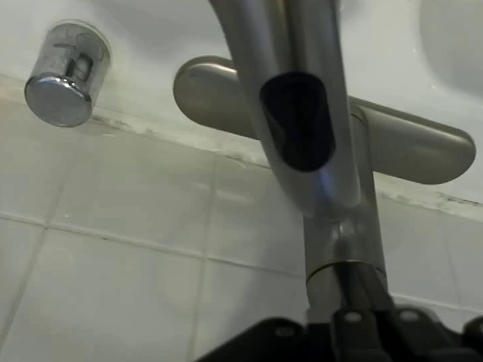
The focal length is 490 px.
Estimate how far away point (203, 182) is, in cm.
39.8
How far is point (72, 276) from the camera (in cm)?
31.7
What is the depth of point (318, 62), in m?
0.139
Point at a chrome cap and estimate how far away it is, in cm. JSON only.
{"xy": [67, 73], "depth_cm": 30.4}
